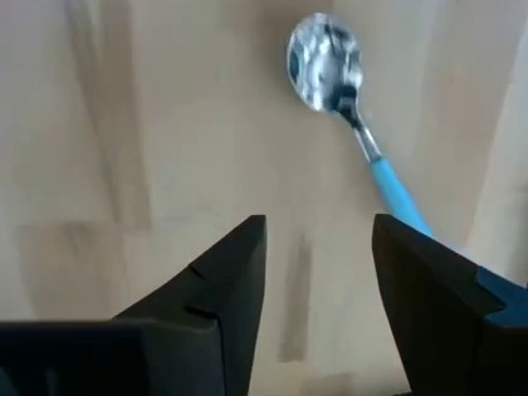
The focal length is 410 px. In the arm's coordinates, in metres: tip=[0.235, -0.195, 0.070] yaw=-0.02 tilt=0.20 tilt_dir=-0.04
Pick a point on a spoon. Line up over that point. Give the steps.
Spoon: at (324, 71)
Where the gripper would land: (277, 143)
Gap right in the image ~ 0.017 m
Gap up in the image ~ 0.033 m
Image right, in the arm's axes = (cos(yaw), sin(yaw)) = (cos(-0.02), sin(-0.02)) = (1.000, -0.020)
Image up, in the arm's axes = (-sin(yaw), cos(yaw)) = (0.020, 1.000)
Move = gap right * image right + gap up * image up = 0.017 * (1.000, -0.020) + 0.033 * (0.020, 1.000) = (0.018, 0.033) m
Goal = tip + move = (0.235, -0.195) + (0.018, 0.033) = (0.253, -0.162) m
Length of the move = sqrt(0.018**2 + 0.033**2) = 0.038 m
Lined up before the move (within 0.02 m)? 0.038 >= 0.02, so no
